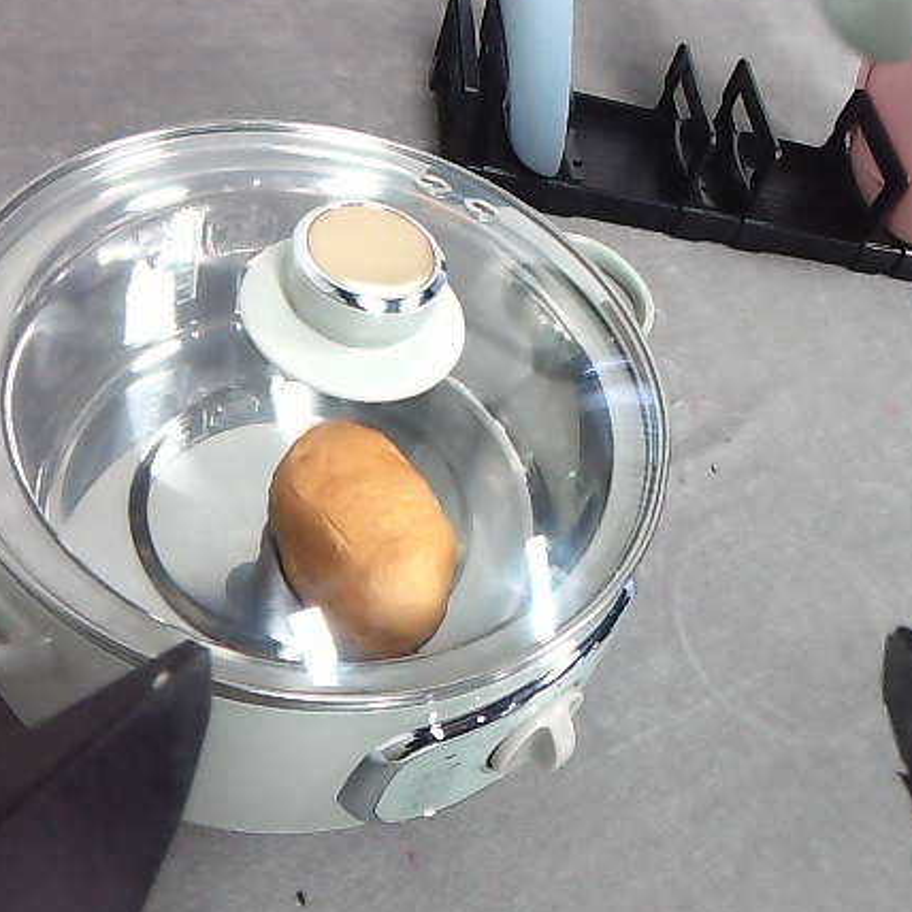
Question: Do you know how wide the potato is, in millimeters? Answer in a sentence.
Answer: I'd estimate 83 mm.

